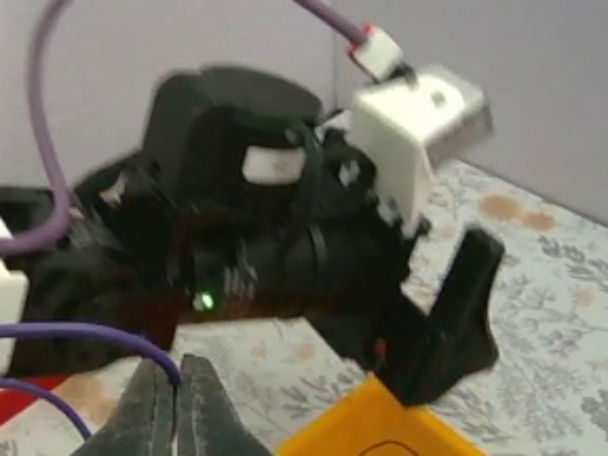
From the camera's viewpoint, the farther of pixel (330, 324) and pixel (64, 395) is pixel (64, 395).
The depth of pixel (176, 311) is 34.9 centimetres.
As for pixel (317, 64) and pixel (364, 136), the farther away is pixel (317, 64).
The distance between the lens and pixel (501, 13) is 79.7 centimetres.
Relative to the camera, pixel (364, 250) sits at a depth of 40.3 centimetres.
